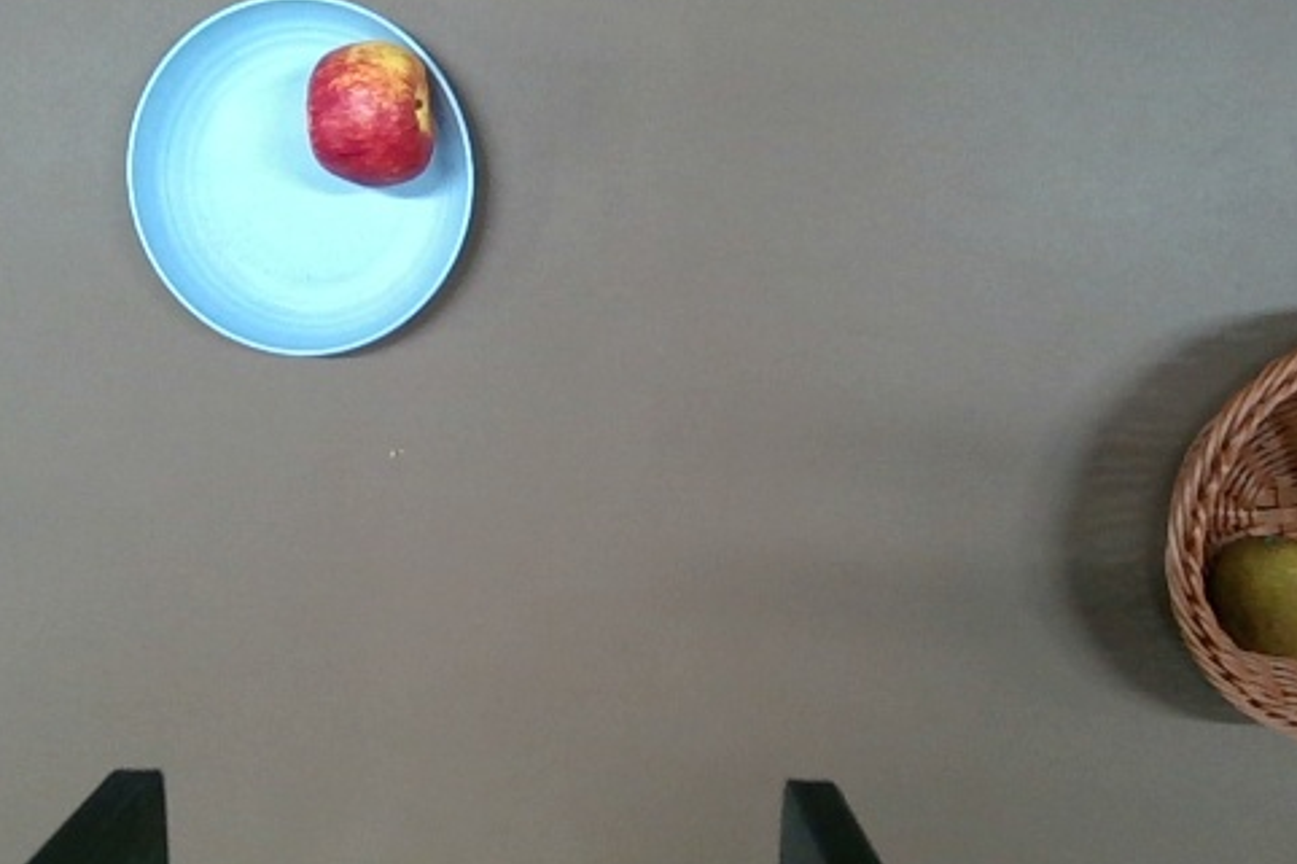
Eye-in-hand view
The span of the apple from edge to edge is 6.4 cm.
